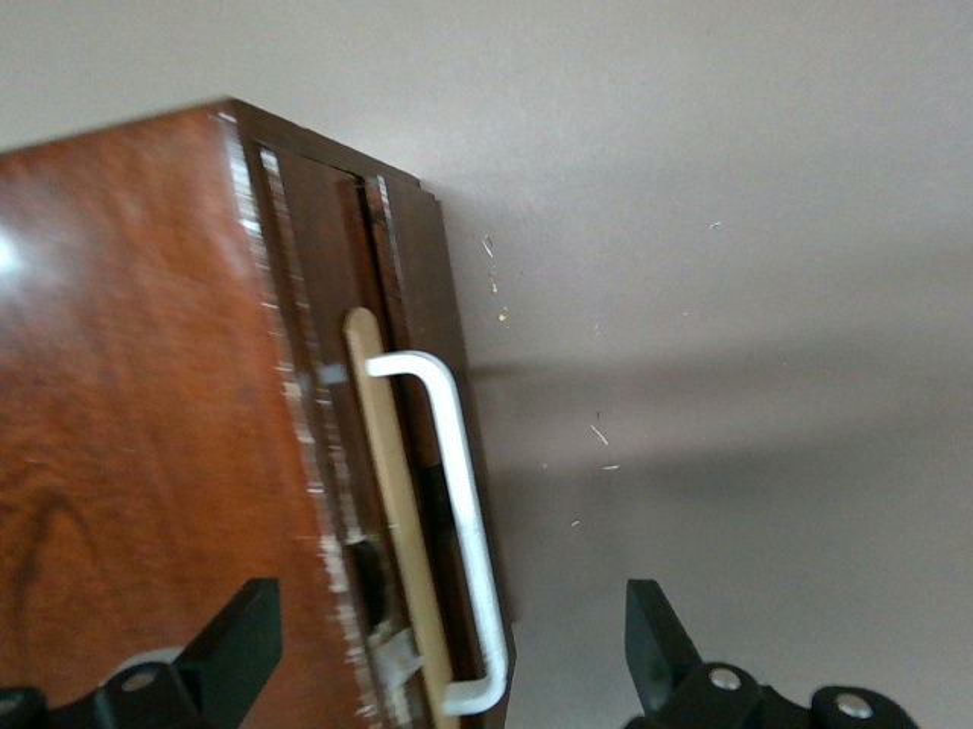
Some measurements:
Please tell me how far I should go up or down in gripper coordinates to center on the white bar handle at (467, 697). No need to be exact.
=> 9 cm down
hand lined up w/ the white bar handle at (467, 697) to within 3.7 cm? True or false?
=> false
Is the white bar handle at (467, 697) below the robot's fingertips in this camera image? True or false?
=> true
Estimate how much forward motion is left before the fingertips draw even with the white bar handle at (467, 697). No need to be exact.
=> about 8 cm
